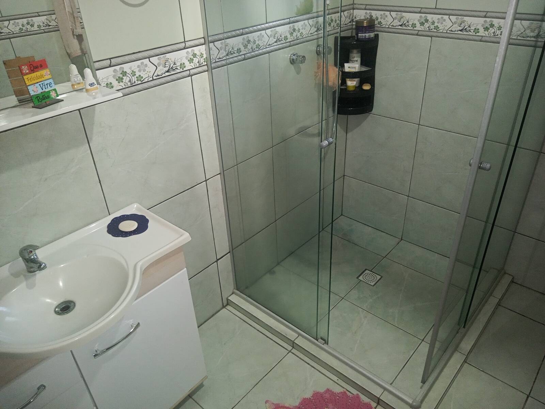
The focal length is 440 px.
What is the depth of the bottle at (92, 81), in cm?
132.4
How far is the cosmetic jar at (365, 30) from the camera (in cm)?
228.0
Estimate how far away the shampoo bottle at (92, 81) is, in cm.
132.4
